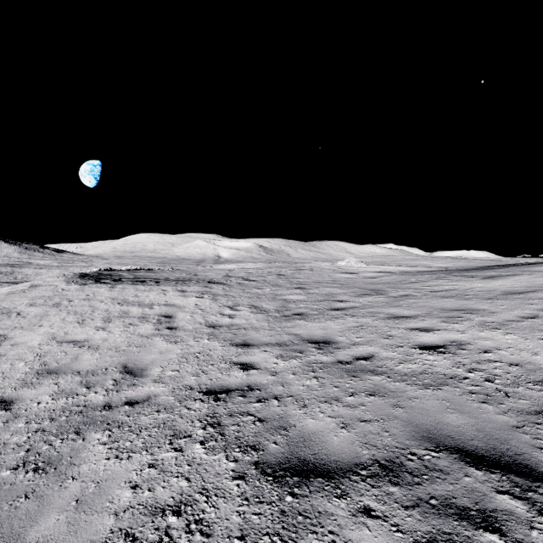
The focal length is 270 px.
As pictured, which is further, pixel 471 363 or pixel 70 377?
pixel 70 377

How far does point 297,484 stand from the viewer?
7.98ft

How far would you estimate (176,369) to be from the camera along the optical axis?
5.57m

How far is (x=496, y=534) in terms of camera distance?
1834mm

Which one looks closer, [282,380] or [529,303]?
[282,380]

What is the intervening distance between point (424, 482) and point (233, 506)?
5.33 feet

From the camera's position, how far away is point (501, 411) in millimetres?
3240

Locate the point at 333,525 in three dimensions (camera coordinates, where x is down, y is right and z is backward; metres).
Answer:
(1.88, 0.46, -2.01)

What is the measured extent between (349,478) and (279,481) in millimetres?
636

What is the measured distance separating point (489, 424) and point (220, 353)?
4.80 m

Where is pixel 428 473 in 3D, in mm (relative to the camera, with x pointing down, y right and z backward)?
(1782, 1386, -2391)

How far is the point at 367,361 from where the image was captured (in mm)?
5152

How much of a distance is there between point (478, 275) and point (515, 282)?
1983 mm

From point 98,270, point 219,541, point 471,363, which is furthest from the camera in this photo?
point 98,270

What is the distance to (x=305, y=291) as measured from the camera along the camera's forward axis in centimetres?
1242

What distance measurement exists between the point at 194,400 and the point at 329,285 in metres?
10.1

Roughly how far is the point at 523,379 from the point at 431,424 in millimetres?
2061

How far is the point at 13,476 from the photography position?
9.64 feet

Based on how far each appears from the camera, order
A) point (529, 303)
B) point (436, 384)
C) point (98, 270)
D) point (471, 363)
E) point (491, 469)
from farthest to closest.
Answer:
point (98, 270), point (529, 303), point (471, 363), point (436, 384), point (491, 469)

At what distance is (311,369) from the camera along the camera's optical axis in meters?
5.04

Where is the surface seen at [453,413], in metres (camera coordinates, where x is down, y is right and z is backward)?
(1.71, 2.19, -3.27)

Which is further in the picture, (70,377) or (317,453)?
(70,377)

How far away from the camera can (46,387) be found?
5137 millimetres
